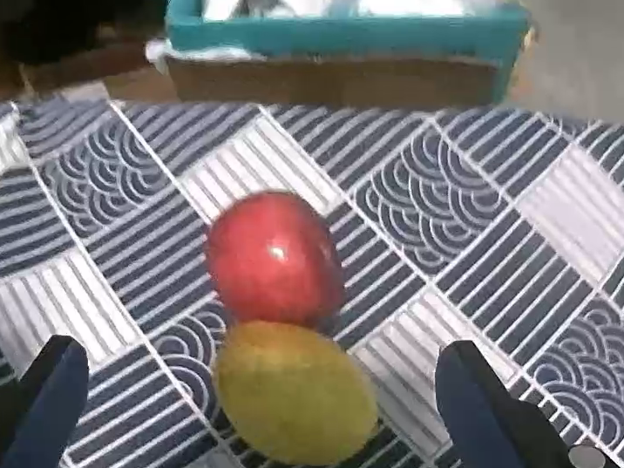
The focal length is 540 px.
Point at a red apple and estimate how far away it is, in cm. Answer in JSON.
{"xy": [270, 251], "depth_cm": 25.1}
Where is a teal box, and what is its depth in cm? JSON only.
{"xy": [492, 38], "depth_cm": 45.8}
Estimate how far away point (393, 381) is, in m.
0.27
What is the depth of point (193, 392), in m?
0.27
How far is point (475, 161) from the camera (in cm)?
31.1
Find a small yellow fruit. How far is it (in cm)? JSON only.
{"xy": [294, 396], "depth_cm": 21.5}
